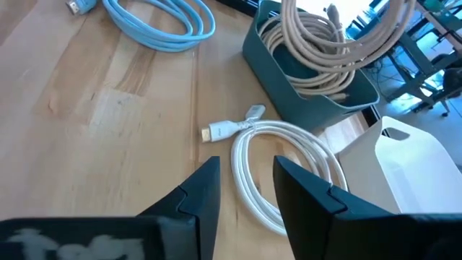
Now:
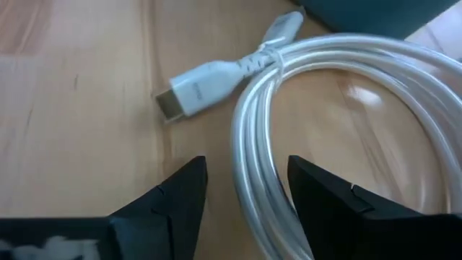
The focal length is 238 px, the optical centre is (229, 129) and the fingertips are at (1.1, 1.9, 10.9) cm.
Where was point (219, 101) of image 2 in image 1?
[226, 138]
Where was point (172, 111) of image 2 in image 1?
[206, 138]
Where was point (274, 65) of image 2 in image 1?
[252, 128]
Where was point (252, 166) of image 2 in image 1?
[241, 172]
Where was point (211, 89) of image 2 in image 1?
[225, 132]
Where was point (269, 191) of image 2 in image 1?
[250, 188]
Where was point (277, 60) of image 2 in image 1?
[253, 126]
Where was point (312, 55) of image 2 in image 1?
[269, 127]
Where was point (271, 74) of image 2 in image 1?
[250, 131]
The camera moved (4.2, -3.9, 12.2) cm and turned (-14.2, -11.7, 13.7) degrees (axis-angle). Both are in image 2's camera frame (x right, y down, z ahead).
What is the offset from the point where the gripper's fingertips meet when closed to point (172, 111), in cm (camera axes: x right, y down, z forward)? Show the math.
Match in image 1: (206, 138)
Lens distortion: small
With the camera's turn undone = (206, 138) rotated by (14.2, 11.7, -13.7) degrees = (250, 78)
Disparity in x = 250 - 172 = 78 px
Pixels from centre = 250 - 229 = 21 px
Depth = (focal length * move right - pixels from centre * move ahead) / disparity = (238 * 4.2 - 21 * 12.2) / 78 = (999.6 - 256.2) / 78 = 743.4 / 78 = 9.5 cm
Right of the camera = (x - centre x) * depth / focal length = (172 - 229) * 9.5 / 238 = -2.3 cm
Down from the camera = (y - centre y) * depth / focal length = (111 - 129) * 9.5 / 238 = -0.7 cm
From the fingertips = (right, down, depth) - fingertips = (-2.3, -0.7, 9.5) - (1.1, 1.9, 10.9) = (-3.4, -2.6, -1.4) cm
Would closing now pinch that exact spot? no
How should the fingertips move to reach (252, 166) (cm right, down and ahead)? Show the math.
Match in image 1: (241, 172)
Lens distortion: small
With the camera's turn undone = (241, 172) rotated by (14.2, 11.7, -13.7) degrees = (293, 103)
Disparity in y = 103 - 166 = -63 px
Pixels from centre = 103 - 129 = -26 px
Depth = (focal length * move down - pixels from centre * move ahead) / disparity = (238 * (-3.9) - (-26) * 12.2) / (-63) = (-928.2 - (-317.2)) / (-63) = -611 / (-63) = 9.7 cm
Right of the camera = (x - centre x) * depth / focal length = (252 - 229) * 9.7 / 238 = 0.9 cm
Down from the camera = (y - centre y) * depth / focal length = (166 - 129) * 9.7 / 238 = 1.5 cm
From the fingertips = (right, down, depth) - fingertips = (0.9, 1.5, 9.7) - (1.1, 1.9, 10.9) = (-0.2, -0.4, -1.2) cm
Would closing now pinch that exact spot? yes
